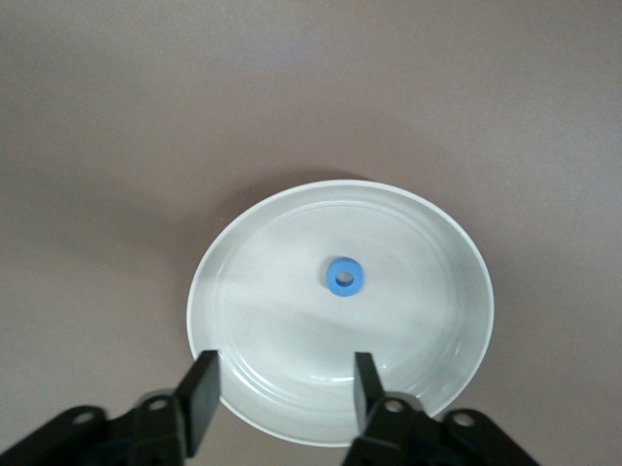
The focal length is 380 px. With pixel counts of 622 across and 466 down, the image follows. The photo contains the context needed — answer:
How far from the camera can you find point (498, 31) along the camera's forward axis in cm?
21.1

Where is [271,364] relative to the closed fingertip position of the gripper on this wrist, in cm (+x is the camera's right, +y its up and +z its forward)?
(-2.0, -3.6, 11.2)

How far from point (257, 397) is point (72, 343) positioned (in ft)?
0.468

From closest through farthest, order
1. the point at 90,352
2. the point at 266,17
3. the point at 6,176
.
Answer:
1. the point at 266,17
2. the point at 6,176
3. the point at 90,352

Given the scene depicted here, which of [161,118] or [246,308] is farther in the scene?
[246,308]

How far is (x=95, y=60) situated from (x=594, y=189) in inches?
12.47

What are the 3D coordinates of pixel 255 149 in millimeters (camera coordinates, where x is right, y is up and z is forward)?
(-36, 52, 231)

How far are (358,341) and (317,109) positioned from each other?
0.161 meters

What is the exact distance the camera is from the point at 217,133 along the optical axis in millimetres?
228

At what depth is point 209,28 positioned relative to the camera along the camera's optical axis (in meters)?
0.210

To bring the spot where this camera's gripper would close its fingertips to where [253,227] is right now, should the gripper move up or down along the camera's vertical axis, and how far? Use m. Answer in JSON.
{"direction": "up", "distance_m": 0.064}

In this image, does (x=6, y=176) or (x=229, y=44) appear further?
(x=6, y=176)

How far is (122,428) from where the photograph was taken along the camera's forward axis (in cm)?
11.0

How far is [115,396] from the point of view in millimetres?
292

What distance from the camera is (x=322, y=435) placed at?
0.281m

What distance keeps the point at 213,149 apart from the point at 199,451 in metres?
0.249

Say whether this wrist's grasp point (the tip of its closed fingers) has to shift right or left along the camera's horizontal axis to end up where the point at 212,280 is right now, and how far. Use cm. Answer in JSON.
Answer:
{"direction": "left", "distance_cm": 5.4}

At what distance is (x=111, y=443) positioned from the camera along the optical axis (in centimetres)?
10.4

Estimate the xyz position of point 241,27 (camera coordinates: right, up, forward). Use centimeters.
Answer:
(-4.0, 11.6, 21.0)

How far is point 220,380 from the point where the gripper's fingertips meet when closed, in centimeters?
3.0

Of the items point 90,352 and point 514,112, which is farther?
point 90,352

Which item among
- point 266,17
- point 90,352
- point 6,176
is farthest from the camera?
point 90,352

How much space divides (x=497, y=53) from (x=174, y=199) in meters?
0.213

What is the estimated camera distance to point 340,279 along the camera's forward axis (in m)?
0.253

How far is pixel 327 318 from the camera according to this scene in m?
0.264

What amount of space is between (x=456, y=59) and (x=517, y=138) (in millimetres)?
62

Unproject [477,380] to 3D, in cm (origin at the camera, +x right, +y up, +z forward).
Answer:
(12.7, -11.3, 28.8)
